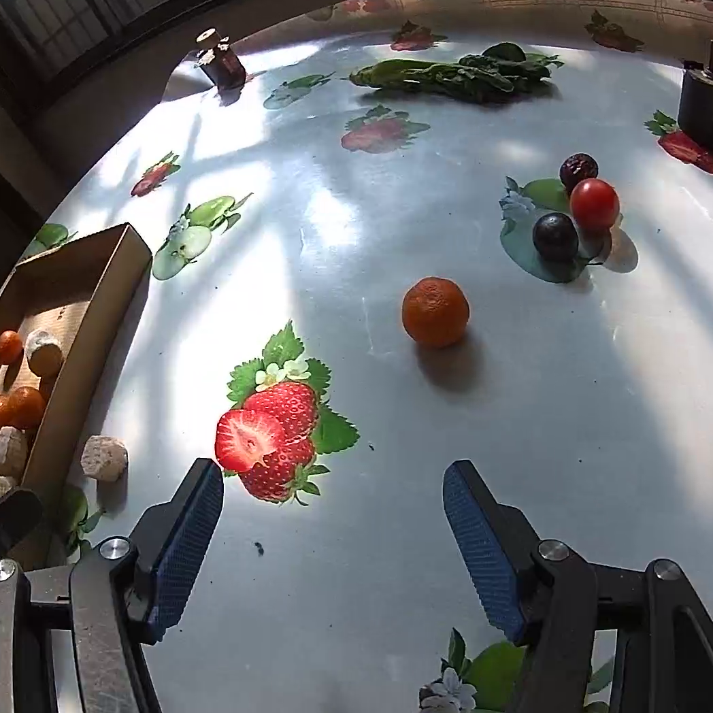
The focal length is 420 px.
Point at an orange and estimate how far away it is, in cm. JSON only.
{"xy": [433, 308], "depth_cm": 17.4}
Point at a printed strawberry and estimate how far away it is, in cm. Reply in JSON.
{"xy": [248, 437], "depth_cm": 19.9}
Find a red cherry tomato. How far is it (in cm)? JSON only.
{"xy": [596, 207], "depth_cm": 17.8}
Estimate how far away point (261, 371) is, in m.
0.218
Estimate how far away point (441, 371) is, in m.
0.185
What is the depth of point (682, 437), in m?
0.128
